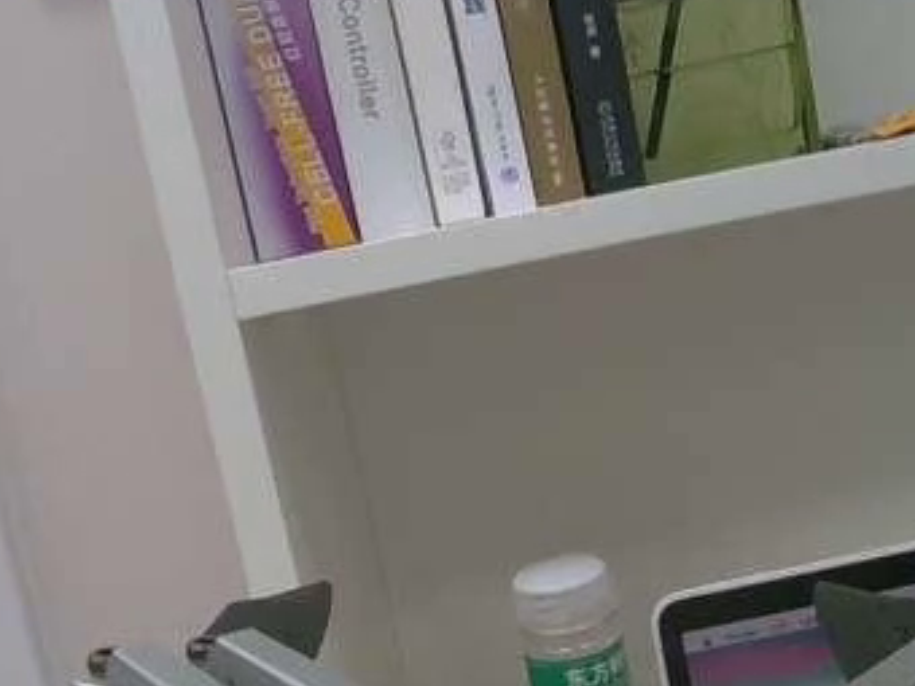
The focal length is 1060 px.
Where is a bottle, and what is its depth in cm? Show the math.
Pixel: (566, 603)
Edge pixels: (525, 637), (618, 620)
Size in the image = √((618 - 525)² + (637 - 620)²) = 95 px
Physical size ≈ 3.7 cm
Depth = focal length · physical size / size in the image = 1060 · 3.7 / 95 = 41.3 cm
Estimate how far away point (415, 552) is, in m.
0.627
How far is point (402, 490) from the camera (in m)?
0.623
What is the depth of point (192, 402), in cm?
62.2
